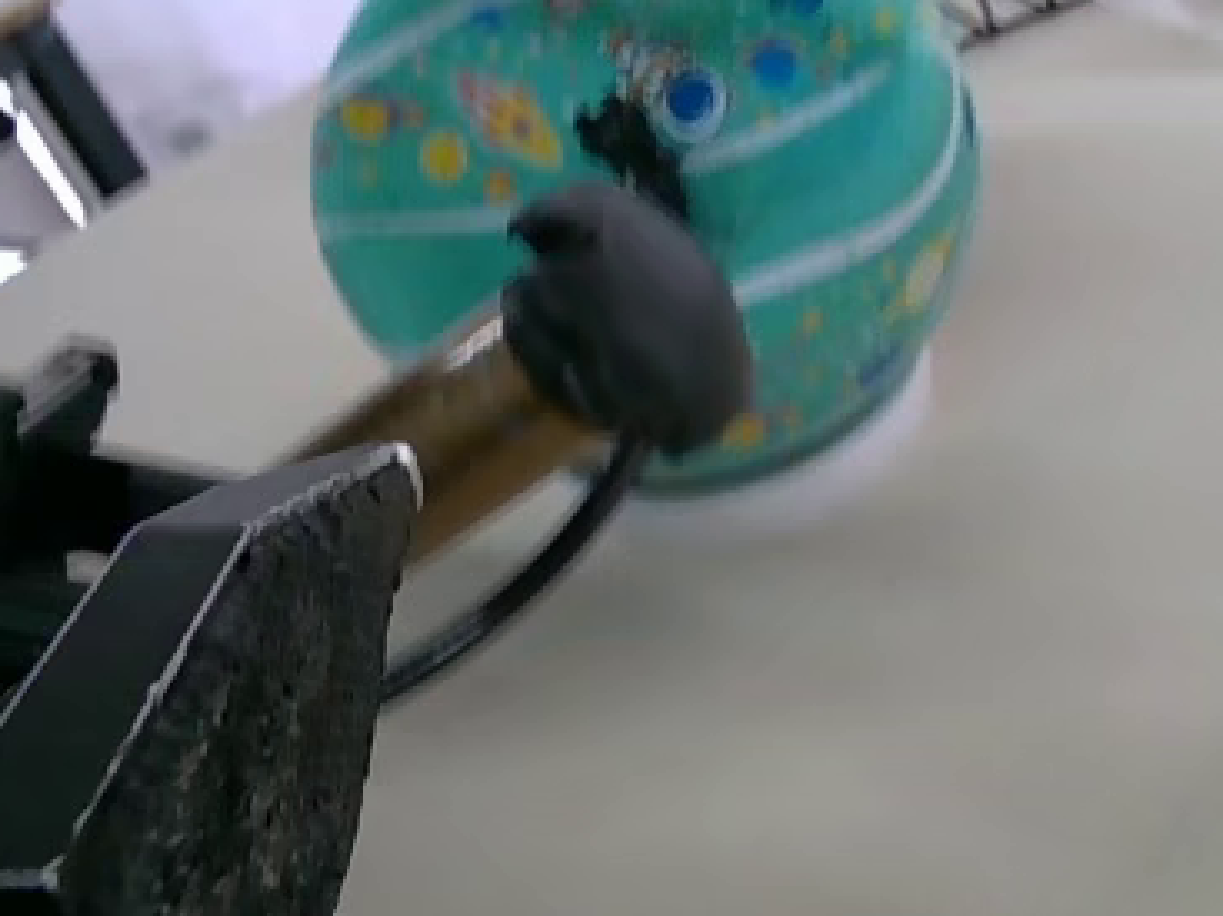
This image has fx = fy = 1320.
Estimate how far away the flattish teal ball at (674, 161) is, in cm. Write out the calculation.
Actual span ≈ 17.8 cm
Edges: (366, 3), (944, 299)
Apparent span = √((944 − 366)² + (299 − 3)²) = 649 px
Distance from the camera = focal length × actual span ÷ apparent span = 1320 × 17.8 ÷ 649 = 36.2 cm
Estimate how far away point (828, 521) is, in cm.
33.8
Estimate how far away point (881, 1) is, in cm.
31.4
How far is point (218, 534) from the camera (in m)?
0.074
